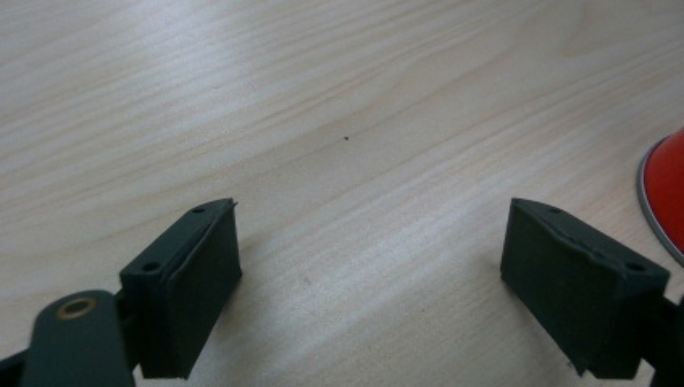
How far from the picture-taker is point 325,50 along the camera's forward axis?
0.499 feet

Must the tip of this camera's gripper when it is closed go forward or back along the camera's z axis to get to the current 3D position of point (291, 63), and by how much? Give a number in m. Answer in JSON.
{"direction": "forward", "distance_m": 0.035}

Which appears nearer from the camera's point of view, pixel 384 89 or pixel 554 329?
pixel 554 329

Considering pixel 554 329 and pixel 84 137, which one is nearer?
pixel 554 329

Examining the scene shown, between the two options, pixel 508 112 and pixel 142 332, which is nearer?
pixel 142 332

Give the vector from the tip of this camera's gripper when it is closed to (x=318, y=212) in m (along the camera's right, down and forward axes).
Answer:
(-0.017, -0.002, 0.001)

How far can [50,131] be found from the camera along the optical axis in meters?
0.131

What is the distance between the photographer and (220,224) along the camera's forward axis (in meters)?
0.080

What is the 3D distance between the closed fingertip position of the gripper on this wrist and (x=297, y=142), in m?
0.039

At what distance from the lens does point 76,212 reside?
0.374ft

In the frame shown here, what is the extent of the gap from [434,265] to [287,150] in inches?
2.50

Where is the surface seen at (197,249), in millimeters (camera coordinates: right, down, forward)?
(-28, 11, 68)

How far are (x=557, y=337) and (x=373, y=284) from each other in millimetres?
47

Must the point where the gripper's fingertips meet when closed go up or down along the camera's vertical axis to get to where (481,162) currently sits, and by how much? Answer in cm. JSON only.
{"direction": "up", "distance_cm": 1.9}

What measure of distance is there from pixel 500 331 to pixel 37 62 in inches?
8.09

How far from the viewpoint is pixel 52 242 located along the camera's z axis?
4.28 inches

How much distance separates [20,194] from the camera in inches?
4.63

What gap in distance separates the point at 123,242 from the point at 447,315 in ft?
0.330

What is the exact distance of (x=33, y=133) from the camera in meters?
0.130

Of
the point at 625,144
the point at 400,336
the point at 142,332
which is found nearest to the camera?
the point at 142,332

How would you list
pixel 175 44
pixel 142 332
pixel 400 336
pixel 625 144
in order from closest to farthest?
pixel 142 332
pixel 400 336
pixel 625 144
pixel 175 44

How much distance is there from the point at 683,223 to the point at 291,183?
0.120 meters

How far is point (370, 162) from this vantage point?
12.3 centimetres

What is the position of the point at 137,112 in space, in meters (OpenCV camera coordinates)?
(-0.080, -0.032, 0.135)

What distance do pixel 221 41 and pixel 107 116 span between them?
0.058 meters

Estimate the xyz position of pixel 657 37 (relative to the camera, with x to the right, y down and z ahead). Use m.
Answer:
(0.141, -0.070, 0.156)

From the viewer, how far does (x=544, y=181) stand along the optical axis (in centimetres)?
12.0
